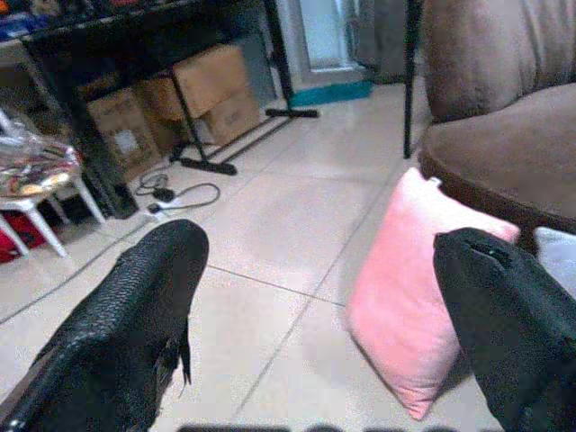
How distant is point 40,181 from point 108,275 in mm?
1397

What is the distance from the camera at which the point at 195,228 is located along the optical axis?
98 mm

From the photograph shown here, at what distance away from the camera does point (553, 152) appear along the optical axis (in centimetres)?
54.8

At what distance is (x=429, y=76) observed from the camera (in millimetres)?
728

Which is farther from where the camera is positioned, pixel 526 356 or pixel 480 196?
pixel 480 196

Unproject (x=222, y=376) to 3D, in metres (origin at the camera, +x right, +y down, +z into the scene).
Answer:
(-0.151, 0.354, 0.810)

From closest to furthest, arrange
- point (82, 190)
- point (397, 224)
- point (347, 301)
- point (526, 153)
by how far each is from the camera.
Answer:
1. point (526, 153)
2. point (397, 224)
3. point (347, 301)
4. point (82, 190)

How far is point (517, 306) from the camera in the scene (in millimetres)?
68

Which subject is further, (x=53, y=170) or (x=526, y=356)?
(x=53, y=170)

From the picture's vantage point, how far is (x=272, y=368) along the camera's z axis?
2.641 ft

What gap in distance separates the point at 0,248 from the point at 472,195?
1.548 metres

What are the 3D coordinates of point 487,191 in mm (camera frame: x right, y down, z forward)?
(313, -40, 584)

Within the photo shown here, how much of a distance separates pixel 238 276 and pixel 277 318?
8.12 inches

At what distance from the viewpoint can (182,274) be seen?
0.083 metres

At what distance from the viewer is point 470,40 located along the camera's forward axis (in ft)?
2.215

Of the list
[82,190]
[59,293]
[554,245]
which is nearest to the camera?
[554,245]

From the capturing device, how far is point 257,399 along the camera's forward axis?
75.2 cm

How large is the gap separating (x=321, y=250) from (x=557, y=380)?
103.1 cm

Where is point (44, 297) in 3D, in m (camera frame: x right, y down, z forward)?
(-0.780, 0.256, 1.155)

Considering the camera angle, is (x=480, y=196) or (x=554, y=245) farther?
(x=480, y=196)

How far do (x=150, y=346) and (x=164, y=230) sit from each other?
0.096ft

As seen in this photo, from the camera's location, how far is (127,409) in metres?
0.064
